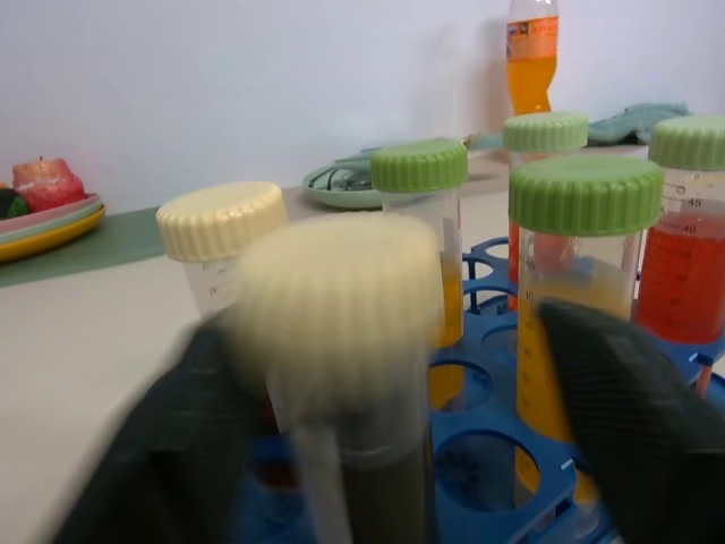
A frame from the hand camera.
The cream-capped tube near (339, 341) and point (503, 515) sit about 2.9 inches from each other.
Seen from the camera, of the cream-capped tube near (339, 341) and point (446, 187) the further one is point (446, 187).
When point (326, 347) and point (545, 459) are compared by camera distance, the farther is point (545, 459).
Ranking point (561, 214) and point (591, 457) by depth, the farther comes out as point (561, 214).
The picture puts point (503, 515) at a depth of 4.2 inches.
Point (614, 264) sits 4.1 inches from the camera.
Between point (591, 457) and point (326, 347), the distance is 2.0 inches.
